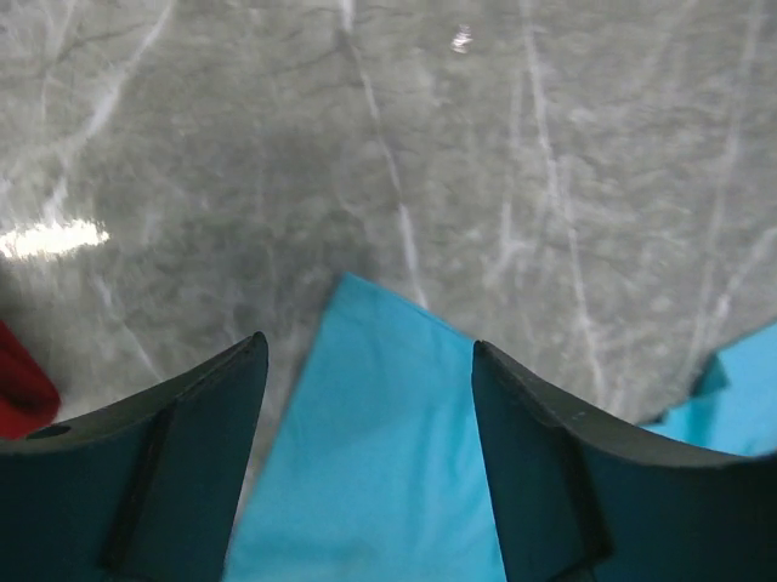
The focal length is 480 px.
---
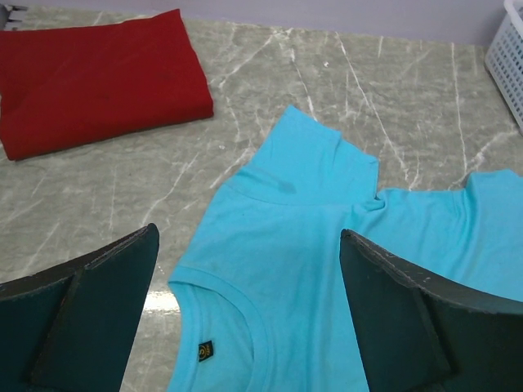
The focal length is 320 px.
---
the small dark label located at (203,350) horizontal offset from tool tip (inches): left 2.1
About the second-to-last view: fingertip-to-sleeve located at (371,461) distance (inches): 4.3
